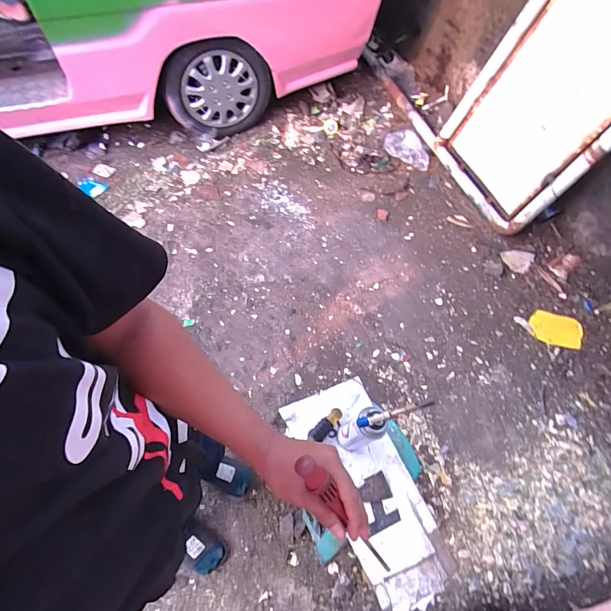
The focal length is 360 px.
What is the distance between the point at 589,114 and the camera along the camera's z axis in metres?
1.574

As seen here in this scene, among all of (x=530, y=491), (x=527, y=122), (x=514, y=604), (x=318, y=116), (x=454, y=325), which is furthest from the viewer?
(x=318, y=116)

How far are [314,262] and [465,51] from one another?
4.543ft

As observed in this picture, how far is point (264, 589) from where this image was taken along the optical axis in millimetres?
1074

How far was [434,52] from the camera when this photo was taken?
2.063 m

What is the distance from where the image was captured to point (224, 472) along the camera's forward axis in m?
1.144

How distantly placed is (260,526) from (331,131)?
6.144 feet

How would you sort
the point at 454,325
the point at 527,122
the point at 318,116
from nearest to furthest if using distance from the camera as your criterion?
the point at 454,325, the point at 527,122, the point at 318,116

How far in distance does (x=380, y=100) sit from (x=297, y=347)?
59.05 inches

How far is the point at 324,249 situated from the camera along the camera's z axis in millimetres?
1634

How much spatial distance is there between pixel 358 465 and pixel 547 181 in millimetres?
1393

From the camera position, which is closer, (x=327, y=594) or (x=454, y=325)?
(x=327, y=594)

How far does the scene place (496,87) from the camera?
159.9 centimetres

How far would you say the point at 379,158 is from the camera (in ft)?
6.236

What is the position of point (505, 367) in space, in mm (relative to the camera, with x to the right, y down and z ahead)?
(765, 238, 1394)

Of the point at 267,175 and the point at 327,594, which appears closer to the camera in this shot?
the point at 327,594

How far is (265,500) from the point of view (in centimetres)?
119.1

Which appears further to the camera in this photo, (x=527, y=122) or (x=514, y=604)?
(x=527, y=122)

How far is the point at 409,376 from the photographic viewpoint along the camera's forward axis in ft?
4.601

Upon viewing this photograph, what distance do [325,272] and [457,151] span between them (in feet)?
3.194

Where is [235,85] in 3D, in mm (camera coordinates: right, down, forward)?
(-342, -1080, 1789)

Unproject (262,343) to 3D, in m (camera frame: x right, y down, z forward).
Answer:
(-0.172, 0.155, 1.475)

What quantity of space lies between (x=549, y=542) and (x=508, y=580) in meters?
0.181
